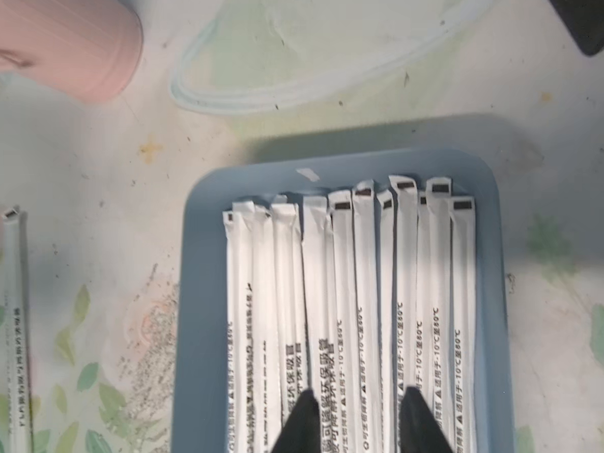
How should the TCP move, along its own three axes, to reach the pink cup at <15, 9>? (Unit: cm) Left 22 centimetres; up 9 centimetres; forward 19 centimetres.
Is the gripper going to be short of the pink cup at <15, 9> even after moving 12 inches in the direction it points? No.
